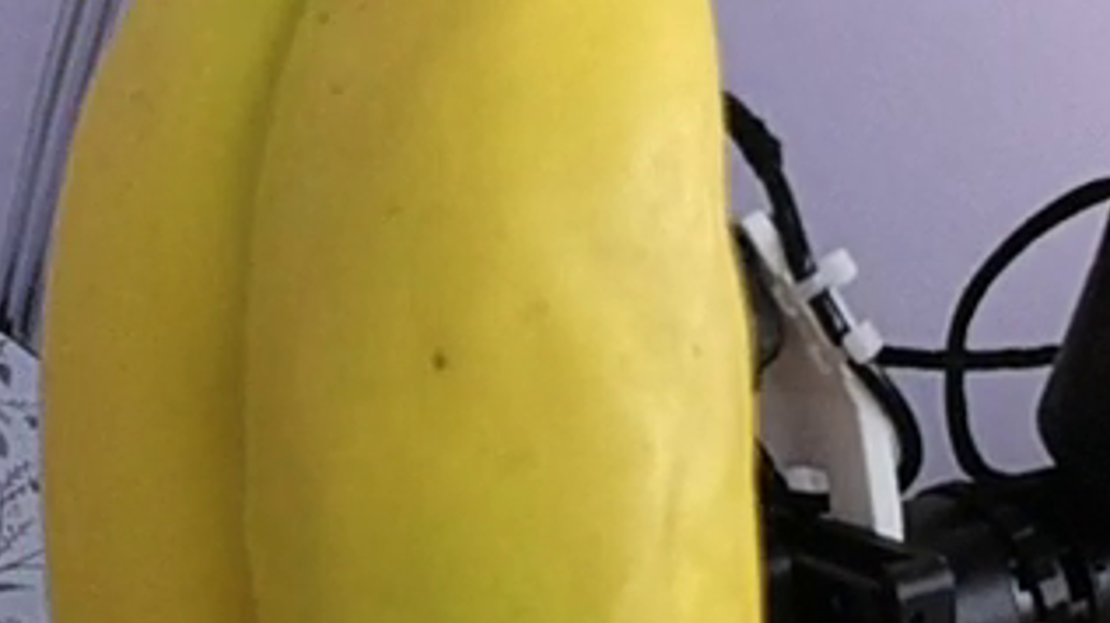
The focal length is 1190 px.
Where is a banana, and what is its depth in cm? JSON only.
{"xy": [502, 404], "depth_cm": 6.4}
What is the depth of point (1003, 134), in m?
0.610
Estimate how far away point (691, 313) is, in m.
0.068
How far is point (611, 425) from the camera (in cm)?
6.5
